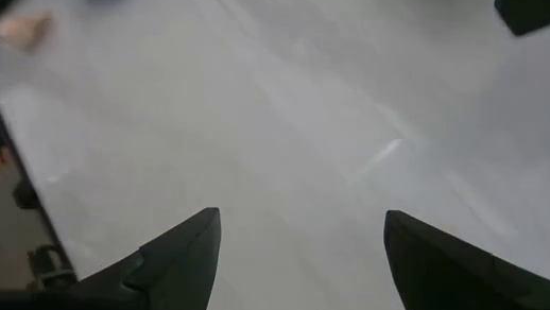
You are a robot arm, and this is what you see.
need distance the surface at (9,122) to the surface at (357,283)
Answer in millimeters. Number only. 495
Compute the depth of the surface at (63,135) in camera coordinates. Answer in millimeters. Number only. 435
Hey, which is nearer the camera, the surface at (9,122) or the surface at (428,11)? surface at (428,11)
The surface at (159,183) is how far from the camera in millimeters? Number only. 377
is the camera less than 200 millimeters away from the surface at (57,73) no
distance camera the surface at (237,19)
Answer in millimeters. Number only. 384
